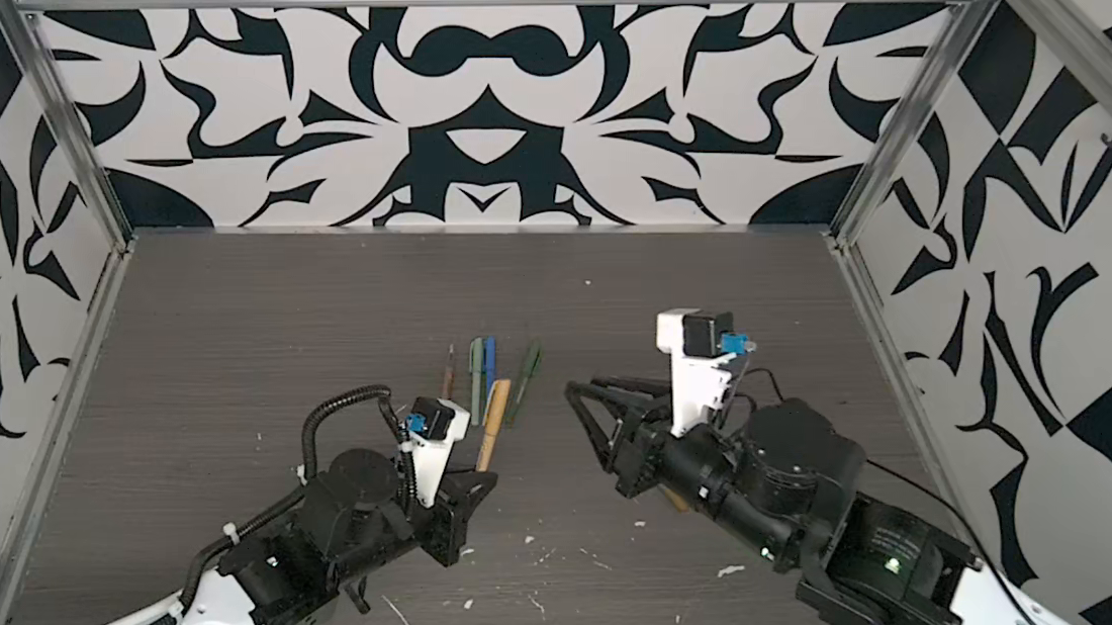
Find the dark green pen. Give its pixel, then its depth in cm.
(529, 368), 106.5 cm
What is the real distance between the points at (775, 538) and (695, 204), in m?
0.845
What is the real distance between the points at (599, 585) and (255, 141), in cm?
79.0
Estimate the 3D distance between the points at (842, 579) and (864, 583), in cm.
1.4
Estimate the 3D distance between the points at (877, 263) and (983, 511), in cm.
41.8
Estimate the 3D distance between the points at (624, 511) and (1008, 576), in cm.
47.1
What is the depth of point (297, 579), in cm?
60.6
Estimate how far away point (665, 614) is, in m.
0.855
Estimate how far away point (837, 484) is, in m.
0.458
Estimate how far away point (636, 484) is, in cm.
57.5
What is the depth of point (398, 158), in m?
1.185
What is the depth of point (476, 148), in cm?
118.0
